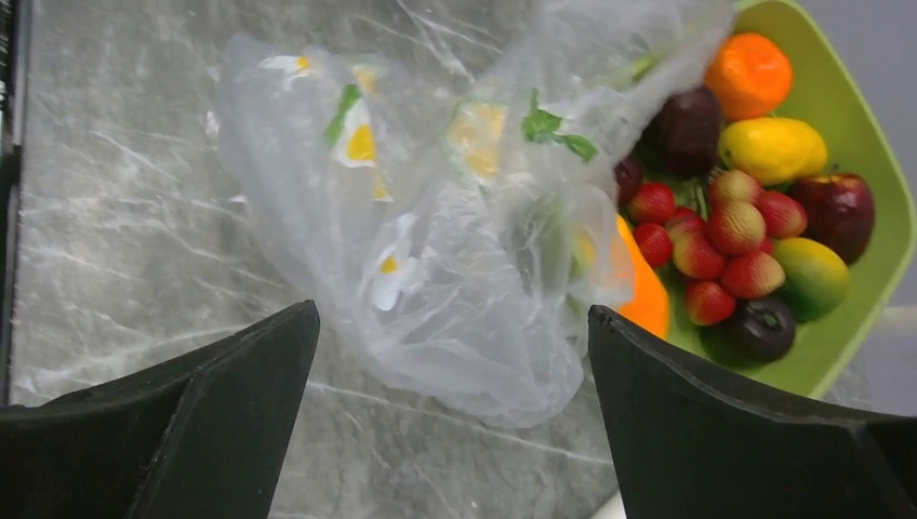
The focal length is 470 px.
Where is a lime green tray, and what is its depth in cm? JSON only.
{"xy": [826, 102], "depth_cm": 43.8}
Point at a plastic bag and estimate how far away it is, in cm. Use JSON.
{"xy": [430, 260], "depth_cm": 20.3}
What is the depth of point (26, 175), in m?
0.256
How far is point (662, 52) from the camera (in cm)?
30.1
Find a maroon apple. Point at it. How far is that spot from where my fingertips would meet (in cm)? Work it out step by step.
Where the fingertips would meet: at (448, 316), depth ≈ 14.9 cm
Maroon apple: at (832, 195), depth ≈ 41.7 cm
Forward = object depth - fingertip depth = 41.7 - 14.9 = 26.8 cm
Right of the fingertips ≈ 33.4 cm
Down from the fingertips ≈ -7.5 cm
Straight-line distance = √(forward² + right² + down²) = √(26.8² + 33.4² + (-7.5)²) = 43.5 cm
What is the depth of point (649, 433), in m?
0.099
